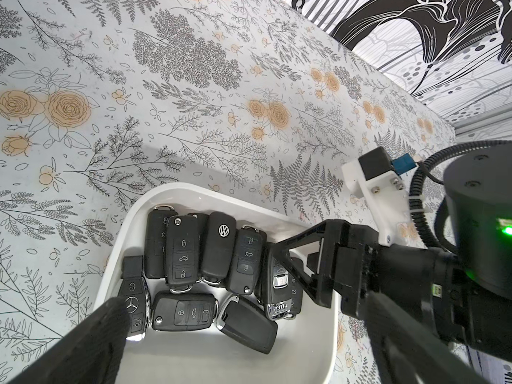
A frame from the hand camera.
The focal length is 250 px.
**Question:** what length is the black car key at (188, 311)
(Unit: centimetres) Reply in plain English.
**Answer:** 7 cm, roughly.

